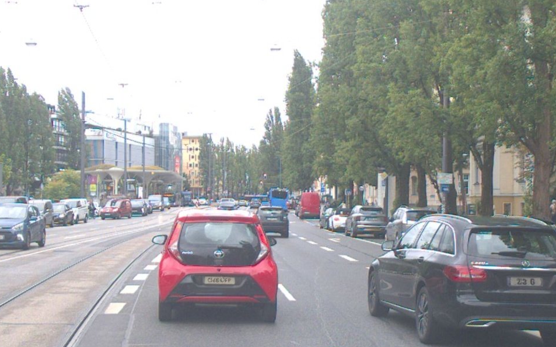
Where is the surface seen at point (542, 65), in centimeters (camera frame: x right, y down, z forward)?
(858, -335, 3071)

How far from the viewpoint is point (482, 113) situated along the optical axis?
36.7m

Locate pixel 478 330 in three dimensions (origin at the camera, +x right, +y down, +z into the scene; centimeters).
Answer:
(210, 157, 985)

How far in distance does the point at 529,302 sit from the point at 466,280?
0.68 metres

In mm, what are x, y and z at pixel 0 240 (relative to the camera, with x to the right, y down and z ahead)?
(-9284, 2135, 31439)

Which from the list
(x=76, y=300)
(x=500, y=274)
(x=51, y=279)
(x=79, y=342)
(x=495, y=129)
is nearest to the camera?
(x=500, y=274)

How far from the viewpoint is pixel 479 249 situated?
990cm

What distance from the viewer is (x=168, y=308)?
12.0m

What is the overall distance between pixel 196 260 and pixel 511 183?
57.1 metres

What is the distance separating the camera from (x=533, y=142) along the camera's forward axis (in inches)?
1511

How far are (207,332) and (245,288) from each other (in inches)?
29.7

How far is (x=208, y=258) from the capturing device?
1194 cm

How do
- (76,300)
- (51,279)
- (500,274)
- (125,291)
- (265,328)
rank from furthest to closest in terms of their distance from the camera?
1. (51,279)
2. (125,291)
3. (76,300)
4. (265,328)
5. (500,274)

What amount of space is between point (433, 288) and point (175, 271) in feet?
10.7

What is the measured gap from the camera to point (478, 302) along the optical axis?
9.81 meters

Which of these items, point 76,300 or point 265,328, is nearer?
point 265,328

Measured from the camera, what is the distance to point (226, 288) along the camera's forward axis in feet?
39.2

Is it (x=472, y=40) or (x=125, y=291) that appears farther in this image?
(x=472, y=40)

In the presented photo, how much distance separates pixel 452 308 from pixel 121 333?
4.01m

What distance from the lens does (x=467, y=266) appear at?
9.86 meters

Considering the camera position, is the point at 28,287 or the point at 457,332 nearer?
the point at 457,332

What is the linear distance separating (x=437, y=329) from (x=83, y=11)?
1269cm

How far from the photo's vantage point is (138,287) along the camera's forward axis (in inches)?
693
